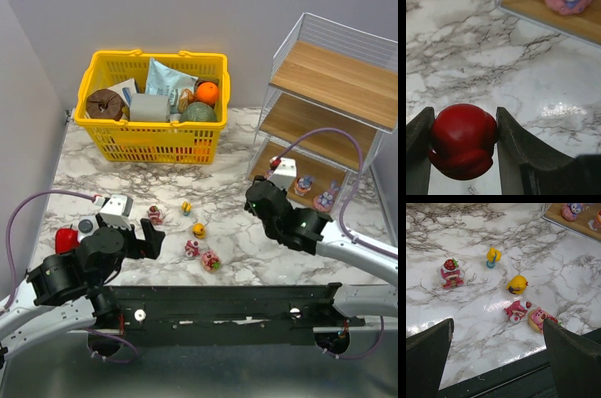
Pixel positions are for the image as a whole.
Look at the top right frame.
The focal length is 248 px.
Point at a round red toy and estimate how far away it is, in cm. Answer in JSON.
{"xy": [462, 142], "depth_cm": 11.3}
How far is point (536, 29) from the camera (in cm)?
32.6
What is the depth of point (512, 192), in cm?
7.4
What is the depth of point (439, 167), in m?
0.116
